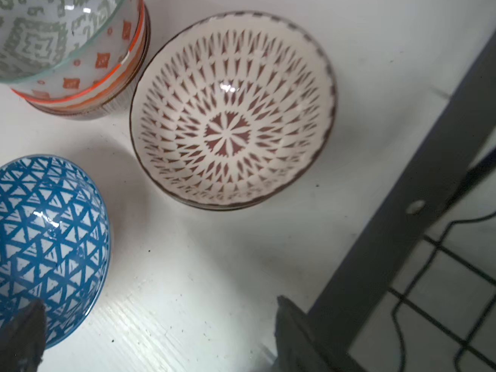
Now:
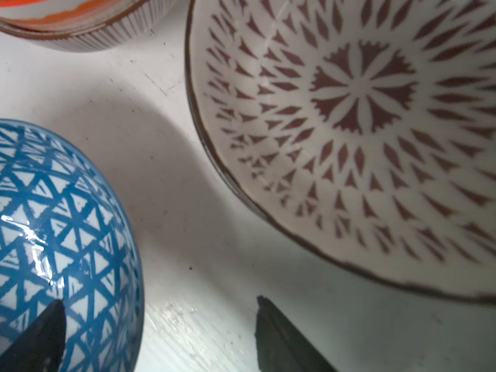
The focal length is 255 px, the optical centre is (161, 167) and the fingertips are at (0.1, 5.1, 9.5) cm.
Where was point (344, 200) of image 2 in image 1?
[213, 187]
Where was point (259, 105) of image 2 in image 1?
[176, 144]
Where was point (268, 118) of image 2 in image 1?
[181, 151]
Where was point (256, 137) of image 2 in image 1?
[172, 159]
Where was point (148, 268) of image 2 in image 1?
[122, 254]
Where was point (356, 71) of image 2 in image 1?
[224, 126]
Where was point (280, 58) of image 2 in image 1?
[187, 121]
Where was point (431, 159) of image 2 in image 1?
[255, 166]
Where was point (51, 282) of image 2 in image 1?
[57, 264]
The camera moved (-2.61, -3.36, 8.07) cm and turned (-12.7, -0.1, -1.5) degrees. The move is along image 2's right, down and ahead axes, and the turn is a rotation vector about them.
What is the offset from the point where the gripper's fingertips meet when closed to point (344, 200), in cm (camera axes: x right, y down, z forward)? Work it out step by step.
Match in image 1: (213, 187)
Lens distortion: small
Without the rotation = (213, 187) rotated by (12.7, 0.1, 1.5) degrees = (214, 132)
Disparity in x = 214 - 344 = -130 px
Pixels from centre = 214 - 161 = 53 px
Depth = (focal length × move right - pixels from centre × move ahead) / disparity = (255 × (-2.61) - 53 × 8.07) / (-130) = (-665.55 - 427.71) / (-130) = -1093.26 / (-130) = 8.4 cm
Right of the camera = (x - centre x) × depth / focal length = (344 - 161) × 8.4 / 255 = 6.0 cm
Down from the camera = (y - centre y) × depth / focal length = (200 - 167) × 8.4 / 255 = 1.1 cm
From the fingertips = (right, down, depth) - fingertips = (6.0, 1.1, 8.4) - (0.1, 5.1, 9.5) = (5.9, -4.0, -1.1) cm
If I closed now, would that point be between the fingertips? no
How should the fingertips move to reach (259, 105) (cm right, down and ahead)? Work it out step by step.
Match in image 1: (176, 144)
Lens distortion: small
Without the rotation = (176, 144) rotated by (12.7, 0.1, 1.5) degrees = (179, 85)
Disparity in x = 179 - 259 = -80 px
Pixels from centre = 179 - 161 = 18 px
Depth = (focal length × move right - pixels from centre × move ahead) / disparity = (255 × (-2.61) - 18 × 8.07) / (-80) = (-665.55 - 145.26) / (-80) = -810.81 / (-80) = 10.1 cm
Right of the camera ≈ 3.9 cm
Down from the camera ≈ -2.3 cm
From the fingertips = (right, down, depth) - fingertips = (3.9, -2.3, 10.1) - (0.1, 5.1, 9.5) = (3.8, -7.4, 0.6) cm
If I closed now, would that point be between the fingertips? no
